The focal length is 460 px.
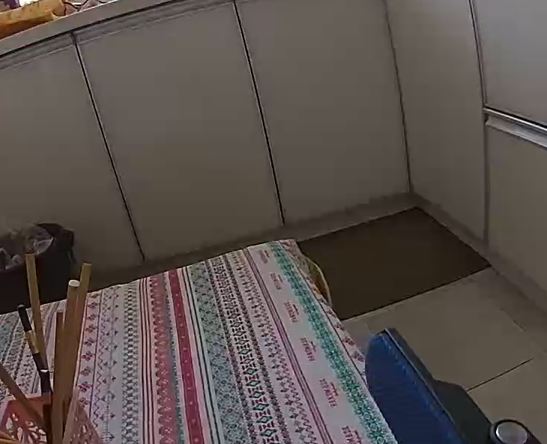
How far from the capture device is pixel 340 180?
126.9 cm

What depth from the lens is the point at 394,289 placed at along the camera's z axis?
1.071 meters

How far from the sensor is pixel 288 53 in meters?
1.099

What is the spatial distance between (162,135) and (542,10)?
35.06 inches

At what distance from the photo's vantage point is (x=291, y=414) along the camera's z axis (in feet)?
1.383

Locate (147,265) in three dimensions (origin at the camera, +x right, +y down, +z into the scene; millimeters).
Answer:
(-343, 121, 1235)

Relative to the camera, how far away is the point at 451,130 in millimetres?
1021

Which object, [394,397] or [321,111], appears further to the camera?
[321,111]

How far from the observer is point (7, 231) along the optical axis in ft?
3.588

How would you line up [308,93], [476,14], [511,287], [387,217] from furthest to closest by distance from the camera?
1. [387,217]
2. [308,93]
3. [511,287]
4. [476,14]

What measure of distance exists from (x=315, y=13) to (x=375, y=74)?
0.747 ft

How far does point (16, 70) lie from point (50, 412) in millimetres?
938

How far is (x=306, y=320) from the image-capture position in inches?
21.39

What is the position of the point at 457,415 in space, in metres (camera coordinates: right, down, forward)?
(0.038, 0.038, 0.081)

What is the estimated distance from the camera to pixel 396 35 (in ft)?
3.627

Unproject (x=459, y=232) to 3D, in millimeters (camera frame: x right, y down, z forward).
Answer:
(508, 30, 1181)

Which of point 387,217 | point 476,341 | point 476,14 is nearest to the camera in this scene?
point 476,14

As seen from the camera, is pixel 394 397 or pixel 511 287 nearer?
pixel 394 397

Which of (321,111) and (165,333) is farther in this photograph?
(321,111)

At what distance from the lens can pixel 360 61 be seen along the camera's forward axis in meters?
1.149

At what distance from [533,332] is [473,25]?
0.619m

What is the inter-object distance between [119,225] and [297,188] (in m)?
0.485

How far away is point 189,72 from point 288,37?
0.861 feet
